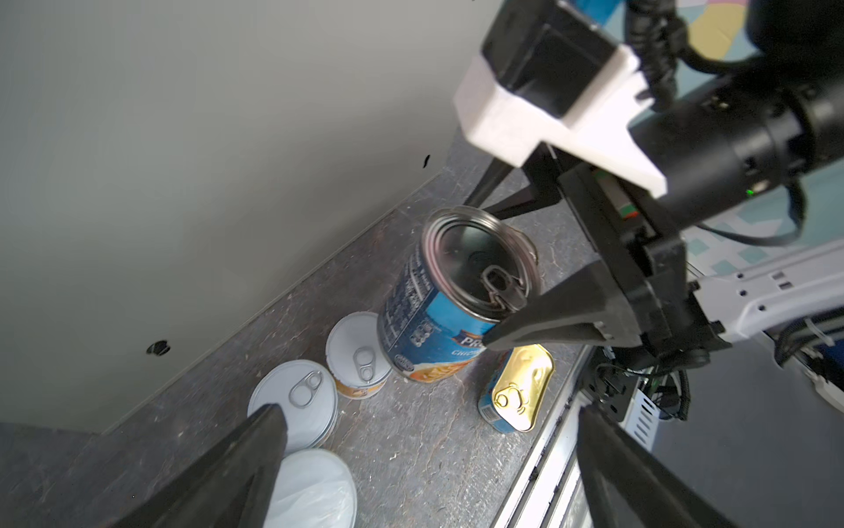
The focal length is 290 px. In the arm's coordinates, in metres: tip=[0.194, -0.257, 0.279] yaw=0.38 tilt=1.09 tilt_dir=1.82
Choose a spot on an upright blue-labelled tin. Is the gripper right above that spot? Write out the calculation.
Upright blue-labelled tin: pixel (429, 329)
Spot straight below the gripper: (363, 459)
Offset right in the picture ~ 0.019 m
Offset up in the picture ~ 0.057 m
Picture right, in the arm's axes = (cos(yaw), sin(yaw)) = (cos(0.38), sin(0.38)) = (0.929, 0.371)
Picture up, in the arm's axes = (-sin(yaw), cos(yaw)) = (-0.371, 0.929)
Move = offset right * picture right + offset up * picture up = 0.019 * (0.929, 0.371) + 0.057 * (-0.371, 0.929) = (-0.003, 0.060) m
New position = tip + move = (0.194, -0.257) + (-0.003, 0.060) = (0.191, -0.197) m
Length of the move = sqrt((-0.003)**2 + 0.060**2) = 0.060 m
Lined up (within 0.02 m)? 0.060 >= 0.02, so no
